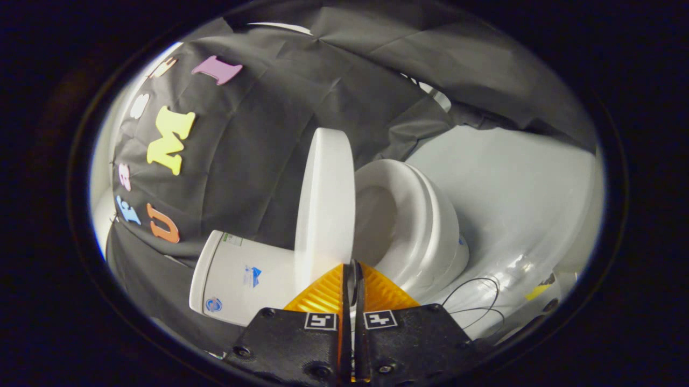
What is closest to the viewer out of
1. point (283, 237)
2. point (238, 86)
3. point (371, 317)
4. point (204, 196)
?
point (371, 317)

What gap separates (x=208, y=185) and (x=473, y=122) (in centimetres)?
144.4

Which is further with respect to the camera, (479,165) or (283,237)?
(283,237)

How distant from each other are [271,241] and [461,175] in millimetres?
1251

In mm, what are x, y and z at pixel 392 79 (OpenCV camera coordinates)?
(230, -711, 692)

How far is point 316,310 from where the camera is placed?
0.07 metres

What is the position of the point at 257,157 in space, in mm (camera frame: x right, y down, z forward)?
(-510, -242, 841)

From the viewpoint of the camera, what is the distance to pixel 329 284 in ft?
0.33

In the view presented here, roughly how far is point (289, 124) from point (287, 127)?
2.1 cm

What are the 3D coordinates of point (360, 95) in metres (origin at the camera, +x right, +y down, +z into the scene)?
(0.063, -0.633, 0.797)

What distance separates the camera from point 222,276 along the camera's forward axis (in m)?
0.33

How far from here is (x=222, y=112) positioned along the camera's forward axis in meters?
0.61

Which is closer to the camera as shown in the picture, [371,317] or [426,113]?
[371,317]

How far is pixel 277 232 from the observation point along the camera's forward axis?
1.13 m

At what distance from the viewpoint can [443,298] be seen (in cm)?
37.8

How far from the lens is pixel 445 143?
72.1cm

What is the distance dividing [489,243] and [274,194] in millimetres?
1084

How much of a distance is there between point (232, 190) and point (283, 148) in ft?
1.39

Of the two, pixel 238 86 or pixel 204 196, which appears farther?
pixel 204 196

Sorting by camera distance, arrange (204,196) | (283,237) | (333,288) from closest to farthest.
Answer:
(333,288) < (204,196) < (283,237)

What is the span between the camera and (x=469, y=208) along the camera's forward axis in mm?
482

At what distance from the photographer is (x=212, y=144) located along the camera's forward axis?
26.57 inches

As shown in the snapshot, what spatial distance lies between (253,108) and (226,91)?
0.23 m
